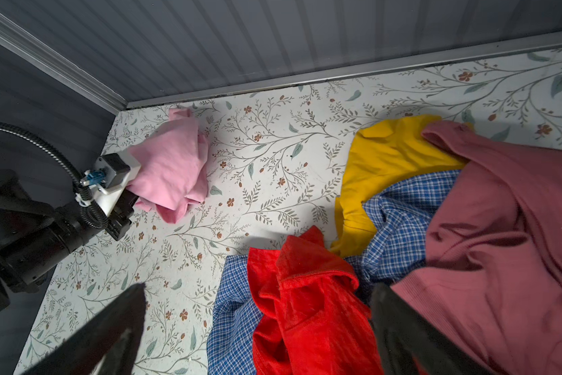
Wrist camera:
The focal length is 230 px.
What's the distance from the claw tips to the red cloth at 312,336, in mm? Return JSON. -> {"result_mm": 166}
